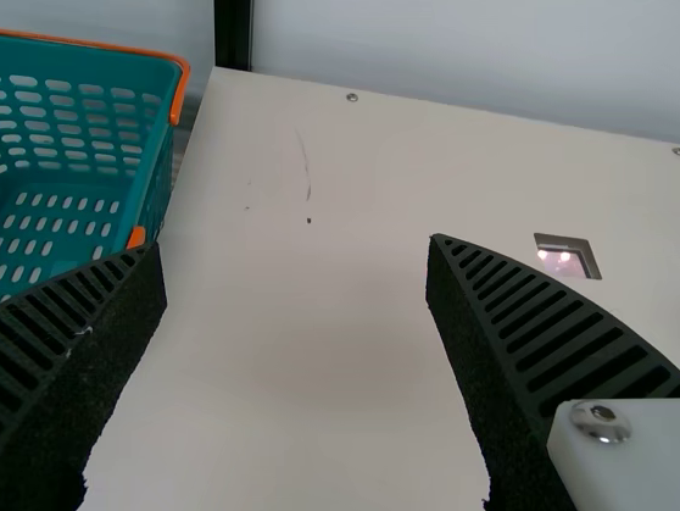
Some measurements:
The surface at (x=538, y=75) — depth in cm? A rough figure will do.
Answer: 62
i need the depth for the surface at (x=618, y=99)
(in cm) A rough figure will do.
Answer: 65
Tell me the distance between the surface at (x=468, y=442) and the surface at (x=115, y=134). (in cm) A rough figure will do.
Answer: 50
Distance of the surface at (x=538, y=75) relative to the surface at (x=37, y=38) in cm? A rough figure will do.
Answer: 59
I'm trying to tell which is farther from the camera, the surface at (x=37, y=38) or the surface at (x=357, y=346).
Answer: surface at (x=37, y=38)
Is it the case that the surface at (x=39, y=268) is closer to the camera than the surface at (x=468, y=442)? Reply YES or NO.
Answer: NO
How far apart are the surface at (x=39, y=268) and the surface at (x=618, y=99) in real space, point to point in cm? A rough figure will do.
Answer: 76
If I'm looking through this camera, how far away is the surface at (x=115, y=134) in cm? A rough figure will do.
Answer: 55
